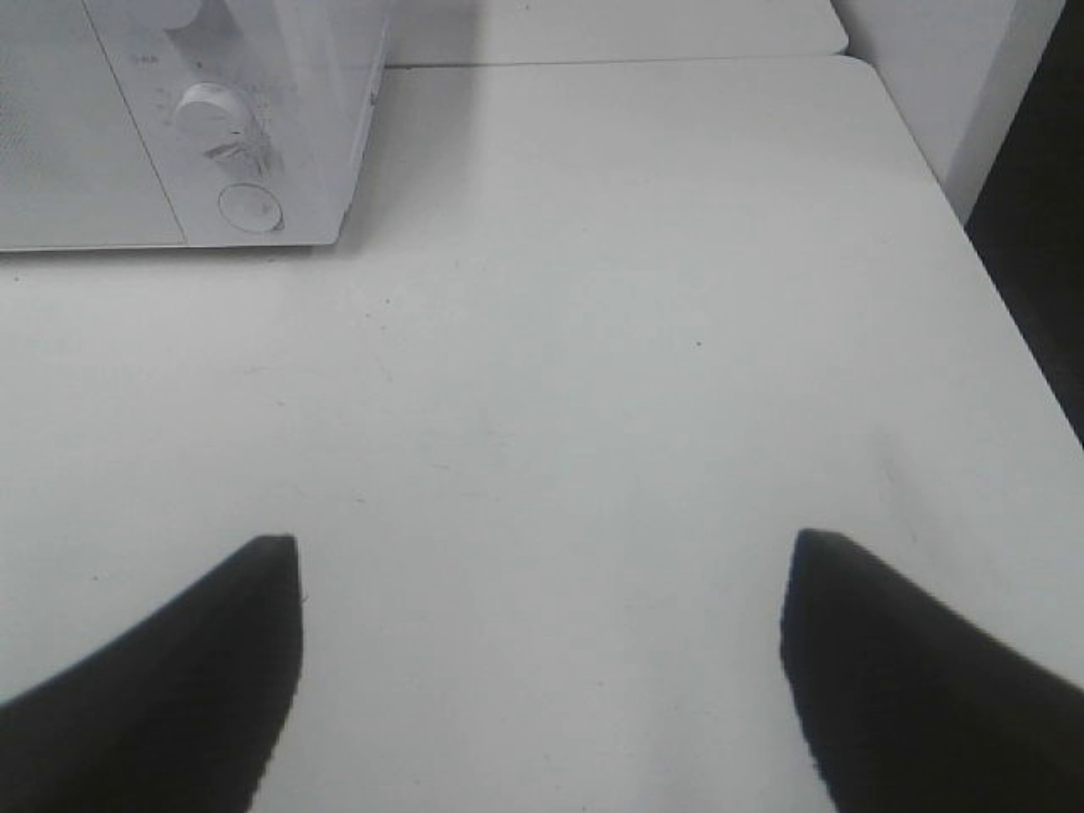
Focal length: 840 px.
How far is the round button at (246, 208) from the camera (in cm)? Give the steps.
Actual span ≈ 3.6 cm
Edges: (219, 208), (280, 208)
Apparent span = 280 - 219 = 61 px
Distance = focal length * actual span / apparent span = 840 * 3.6 / 61 = 49.6 cm
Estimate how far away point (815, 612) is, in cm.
11.0
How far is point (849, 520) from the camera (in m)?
0.40
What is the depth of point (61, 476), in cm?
43.1
